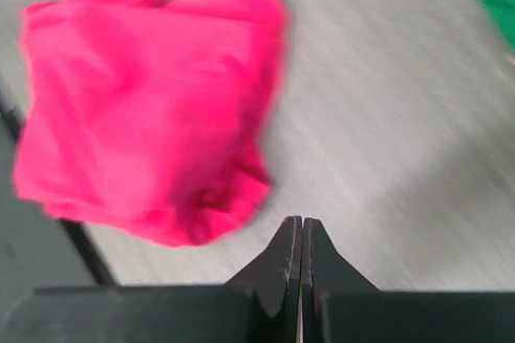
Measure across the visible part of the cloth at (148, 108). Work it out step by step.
True size ≈ 17.5 cm
Edge pixels: (32, 101), (266, 117)
Apparent size = √((266 - 32)² + (117 - 101)²) = 235 px
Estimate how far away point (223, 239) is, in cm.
30.5
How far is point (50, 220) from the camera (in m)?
0.347
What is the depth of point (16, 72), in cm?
35.5
